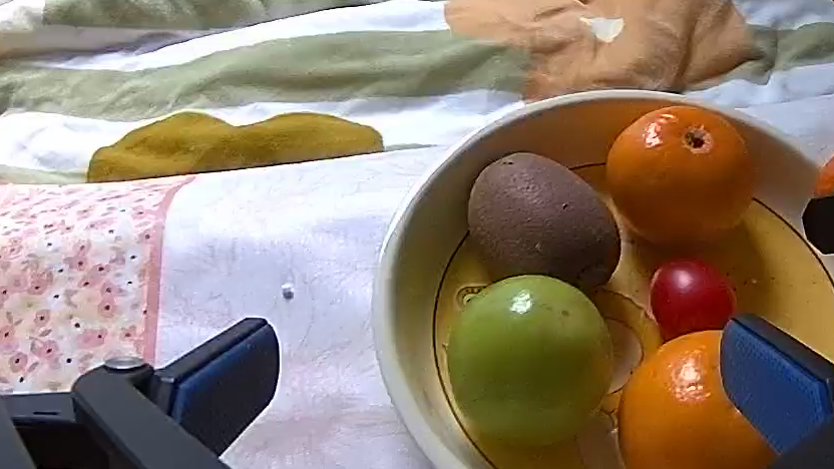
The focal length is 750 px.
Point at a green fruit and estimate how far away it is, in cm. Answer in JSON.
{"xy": [529, 345], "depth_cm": 21.7}
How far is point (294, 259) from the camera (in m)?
0.299
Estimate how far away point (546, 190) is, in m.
0.275
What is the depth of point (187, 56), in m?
0.664
